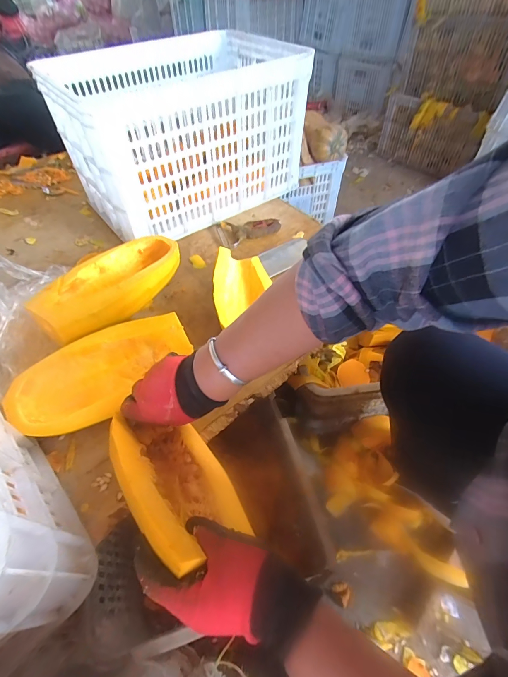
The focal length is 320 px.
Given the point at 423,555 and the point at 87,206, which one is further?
the point at 87,206

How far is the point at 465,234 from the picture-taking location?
0.198m

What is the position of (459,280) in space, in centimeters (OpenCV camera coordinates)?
(13.1, -3.7, 20.9)

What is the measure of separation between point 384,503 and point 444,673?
28.0 cm

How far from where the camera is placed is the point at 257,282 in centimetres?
64.4

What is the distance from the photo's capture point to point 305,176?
119.0cm

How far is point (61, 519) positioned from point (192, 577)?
0.686 feet

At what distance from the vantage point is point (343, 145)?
1.164 m

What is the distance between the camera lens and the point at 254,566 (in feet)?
0.861

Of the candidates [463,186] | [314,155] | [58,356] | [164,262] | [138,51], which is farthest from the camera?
[314,155]

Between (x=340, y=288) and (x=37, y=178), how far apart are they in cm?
109.9

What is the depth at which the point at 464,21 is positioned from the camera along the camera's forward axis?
1.351 m

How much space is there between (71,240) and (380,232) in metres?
0.782

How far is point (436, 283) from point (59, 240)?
84.7 cm

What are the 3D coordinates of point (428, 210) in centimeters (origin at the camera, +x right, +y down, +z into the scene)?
(11.1, -8.2, 21.0)

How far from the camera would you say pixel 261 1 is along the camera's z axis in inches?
75.14

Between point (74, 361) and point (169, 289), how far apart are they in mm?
245

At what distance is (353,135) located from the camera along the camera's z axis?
205.9 centimetres

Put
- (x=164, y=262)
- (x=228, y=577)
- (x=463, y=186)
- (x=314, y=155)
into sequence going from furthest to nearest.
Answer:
(x=314, y=155) > (x=164, y=262) > (x=228, y=577) > (x=463, y=186)

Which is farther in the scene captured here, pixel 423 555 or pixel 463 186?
pixel 423 555

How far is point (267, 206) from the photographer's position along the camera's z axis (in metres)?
0.863

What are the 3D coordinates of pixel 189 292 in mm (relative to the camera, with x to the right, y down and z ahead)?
(-134, -95, 668)

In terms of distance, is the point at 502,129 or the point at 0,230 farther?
the point at 502,129
